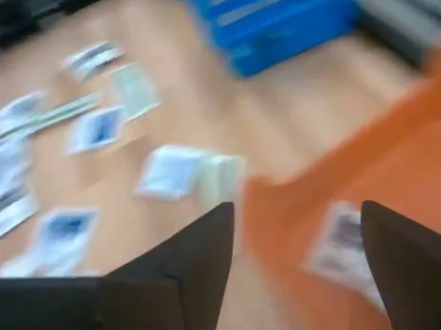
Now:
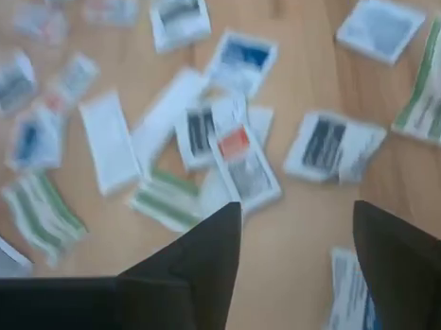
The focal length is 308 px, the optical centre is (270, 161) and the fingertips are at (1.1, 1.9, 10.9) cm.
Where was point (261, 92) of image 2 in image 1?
[88, 255]
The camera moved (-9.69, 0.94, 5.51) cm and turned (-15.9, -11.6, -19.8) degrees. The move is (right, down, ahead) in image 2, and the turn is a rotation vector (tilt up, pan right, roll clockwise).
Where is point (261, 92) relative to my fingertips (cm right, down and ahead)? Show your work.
Match in image 1: (88, 255)
Lens distortion: small
Corrected for the turn = (88, 255) rotated by (15.9, 11.6, 19.8) degrees = (161, 115)
Shift in x = 161 - 261 = -100 px
Pixels from centre = 161 - 270 = -109 px
Depth = (focal length * move right - pixels from centre * move ahead) / shift = (308 * (-9.69) - (-109) * 5.51) / (-100) = (-2984.52 - (-600.59)) / (-100) = -2383.93 / (-100) = 23.8 cm
Right of the camera = (x - centre x) * depth / focal length = (261 - 270) * 23.8 / 308 = -0.7 cm
Down from the camera = (y - centre y) * depth / focal length = (92 - 161) * 23.8 / 308 = -5.3 cm
Offset = (right, down, depth) - fingertips = (-0.7, -5.3, 23.8) - (1.1, 1.9, 10.9) = (-1.8, -7.2, 12.9) cm
Between the fingers? no
